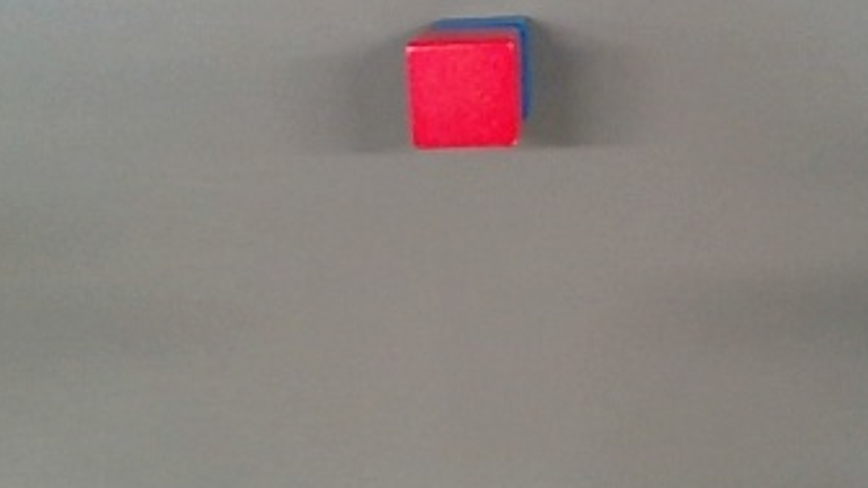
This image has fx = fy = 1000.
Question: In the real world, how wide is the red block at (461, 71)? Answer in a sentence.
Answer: From the image, the width of the red block at (461, 71) is estimated at 5 cm.

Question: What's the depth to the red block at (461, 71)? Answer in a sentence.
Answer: Measured from the camera, the red block at (461, 71) is 44 cm away.

